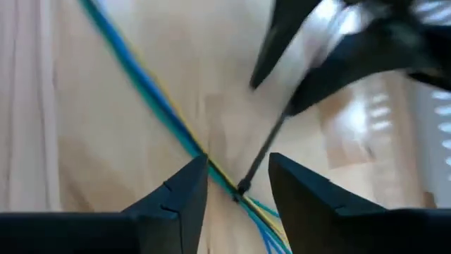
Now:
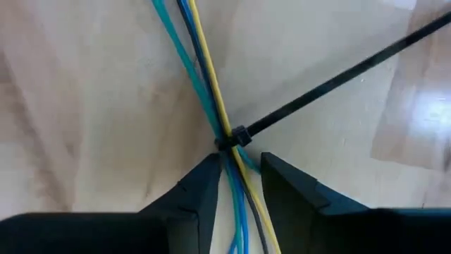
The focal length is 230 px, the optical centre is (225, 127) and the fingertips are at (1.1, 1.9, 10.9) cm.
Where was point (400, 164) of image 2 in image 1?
[348, 165]
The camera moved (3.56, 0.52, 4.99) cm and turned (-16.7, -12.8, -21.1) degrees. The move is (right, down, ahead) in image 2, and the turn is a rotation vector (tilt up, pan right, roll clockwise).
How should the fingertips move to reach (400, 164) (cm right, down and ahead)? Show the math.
In image 1: (348, 165)
Lens distortion: small
With the camera's turn undone = (348, 165) rotated by (16.7, 12.8, 21.1) degrees = (404, 156)
Disparity in y = 156 - 164 = -8 px, too small to triangulate
Depth ≈ 11.9 cm
Right of the camera = (x - centre x) · depth / focal length = (400 - 225) · 11.9 / 230 = 9.1 cm
Down from the camera = (y - centre y) · depth / focal length = (164 - 127) · 11.9 / 230 = 1.9 cm
From the fingertips = (right, down, depth) - fingertips = (9.1, 1.9, 11.9) - (1.1, 1.9, 10.9) = (8.0, 0.0, 1.0) cm
Would closing now pinch that exact spot? no
